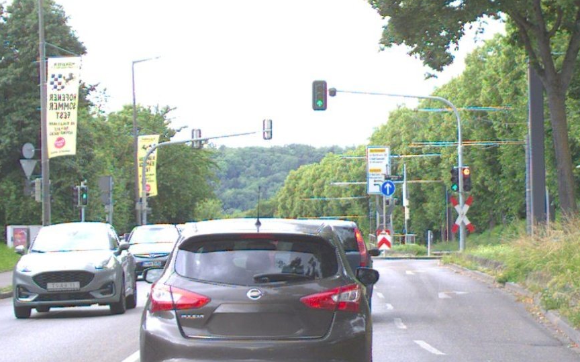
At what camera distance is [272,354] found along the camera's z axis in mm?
16389

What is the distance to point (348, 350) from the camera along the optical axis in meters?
16.5

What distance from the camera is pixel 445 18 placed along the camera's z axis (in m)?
46.8

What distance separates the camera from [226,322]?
16505mm

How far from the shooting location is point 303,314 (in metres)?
16.5

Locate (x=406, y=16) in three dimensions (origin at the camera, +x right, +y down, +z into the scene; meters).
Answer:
(2.34, -3.28, 46.12)

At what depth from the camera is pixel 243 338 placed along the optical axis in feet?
54.1

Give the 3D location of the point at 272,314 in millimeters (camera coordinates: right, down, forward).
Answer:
(-126, 950, 16457)

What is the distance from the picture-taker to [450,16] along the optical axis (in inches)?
1839

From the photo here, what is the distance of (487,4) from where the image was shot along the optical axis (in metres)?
52.0

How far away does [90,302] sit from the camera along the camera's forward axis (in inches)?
1490
